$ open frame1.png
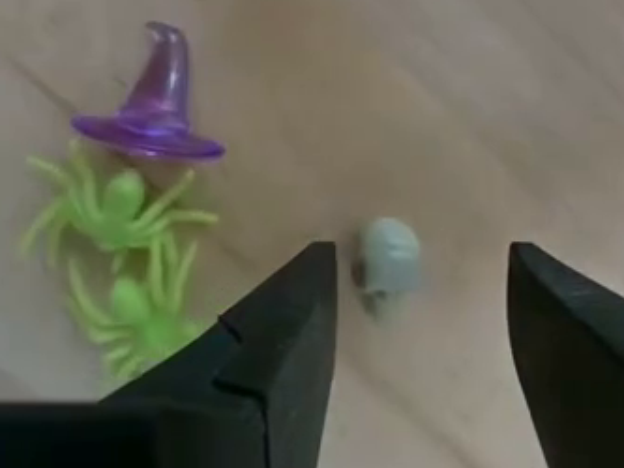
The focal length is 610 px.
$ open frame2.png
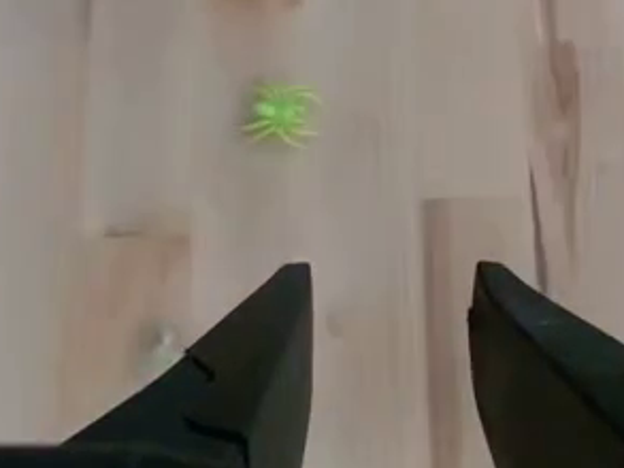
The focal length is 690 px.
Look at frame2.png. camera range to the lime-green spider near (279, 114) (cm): 27.2
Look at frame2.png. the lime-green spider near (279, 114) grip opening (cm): 2.7
